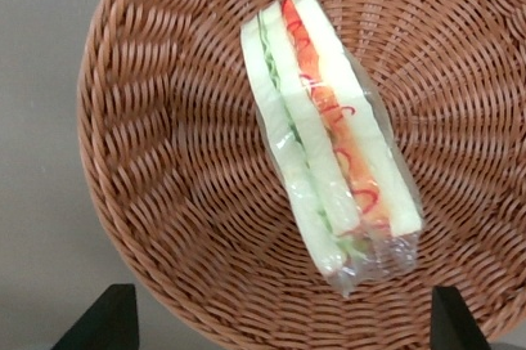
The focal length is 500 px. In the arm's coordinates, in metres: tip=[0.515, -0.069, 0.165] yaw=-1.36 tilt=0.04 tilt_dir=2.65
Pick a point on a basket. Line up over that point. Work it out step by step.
Basket: at (473, 14)
Where the gripper would land: (296, 245)
Offset right in the picture ≈ 0.097 m
Offset up in the picture ≈ 0.095 m
Picture right, in the arm's axes = (cos(yaw), sin(yaw)) = (cos(-1.36), sin(-1.36)) = (0.209, -0.978)
Picture up, in the arm's axes = (-sin(yaw), cos(yaw)) = (0.978, 0.209)
Move = offset right × picture right + offset up × picture up = 0.097 × (0.209, -0.978) + 0.095 × (0.978, 0.209) = (0.113, -0.075) m
New position = tip + move = (0.515, -0.069) + (0.113, -0.075) = (0.628, -0.144) m
Distance to move = √(0.113² + (-0.075)²) = 0.136 m
Lined up before moving (within 0.02 m)? 0.136 ≥ 0.02, so no
